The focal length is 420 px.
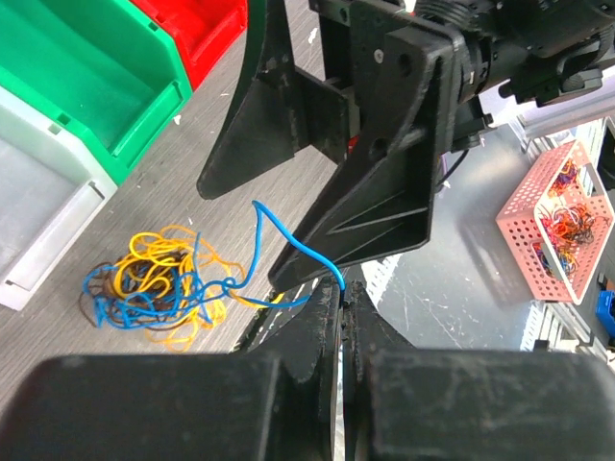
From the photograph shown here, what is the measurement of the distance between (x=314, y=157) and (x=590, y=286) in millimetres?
2933

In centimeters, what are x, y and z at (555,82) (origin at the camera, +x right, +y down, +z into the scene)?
(15.4, -9.2, 24.3)

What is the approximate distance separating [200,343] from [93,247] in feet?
0.44

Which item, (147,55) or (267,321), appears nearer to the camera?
(147,55)

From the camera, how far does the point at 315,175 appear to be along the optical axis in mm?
529

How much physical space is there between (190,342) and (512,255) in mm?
603

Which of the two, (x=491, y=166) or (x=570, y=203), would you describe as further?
(x=570, y=203)

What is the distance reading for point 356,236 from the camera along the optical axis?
0.647 feet

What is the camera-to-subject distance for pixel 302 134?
0.26m

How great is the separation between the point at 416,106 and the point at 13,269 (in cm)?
30.9

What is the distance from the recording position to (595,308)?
2.67 meters

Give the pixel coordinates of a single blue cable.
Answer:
(258,216)

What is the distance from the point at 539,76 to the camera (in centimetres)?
25.0

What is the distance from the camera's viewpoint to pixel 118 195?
1.318ft

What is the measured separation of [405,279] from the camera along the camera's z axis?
58.7cm

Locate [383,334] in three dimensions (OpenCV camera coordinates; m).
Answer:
(0.016, 0.022, 0.087)

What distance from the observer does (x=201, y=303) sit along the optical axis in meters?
0.42

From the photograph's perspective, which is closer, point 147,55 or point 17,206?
point 17,206
